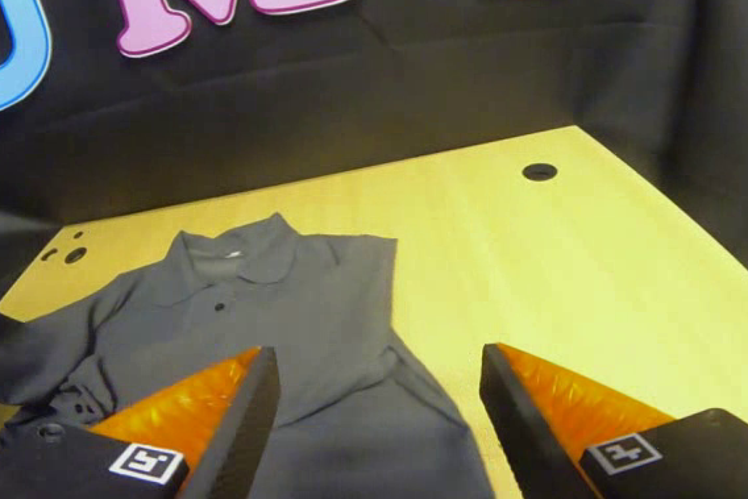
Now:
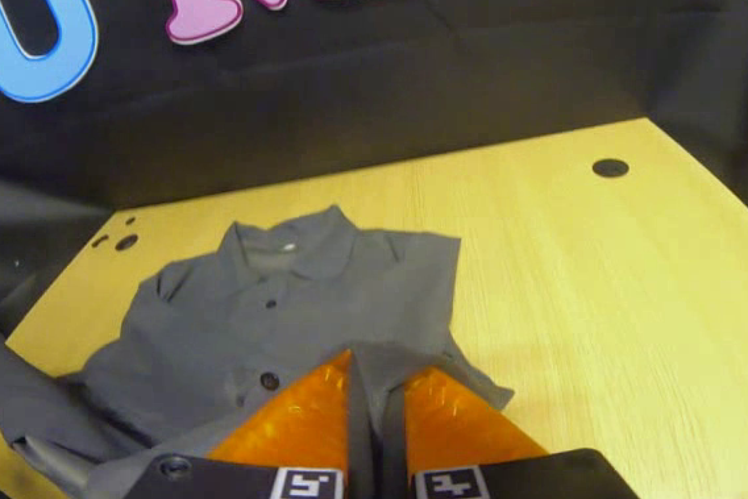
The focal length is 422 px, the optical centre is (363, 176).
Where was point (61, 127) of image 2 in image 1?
[12, 138]
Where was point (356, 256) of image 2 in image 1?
[299, 259]
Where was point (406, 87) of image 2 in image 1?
[343, 100]
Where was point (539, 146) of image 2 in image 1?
[472, 154]
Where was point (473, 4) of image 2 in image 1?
[408, 20]
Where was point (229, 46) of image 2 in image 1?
[176, 60]
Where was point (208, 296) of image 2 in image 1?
[158, 302]
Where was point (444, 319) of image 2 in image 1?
[385, 316]
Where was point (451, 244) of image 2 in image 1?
[388, 245]
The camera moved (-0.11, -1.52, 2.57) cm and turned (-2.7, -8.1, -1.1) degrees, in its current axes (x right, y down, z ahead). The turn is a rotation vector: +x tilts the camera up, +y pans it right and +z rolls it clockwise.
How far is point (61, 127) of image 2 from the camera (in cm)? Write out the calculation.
In image 1: (12, 138)
Lens distortion: too large to triangulate
Estimated depth ≈ 60.6 cm
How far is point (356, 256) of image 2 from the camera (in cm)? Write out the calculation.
In image 1: (299, 259)
Lens distortion: too large to triangulate
Estimated depth ≈ 50.5 cm
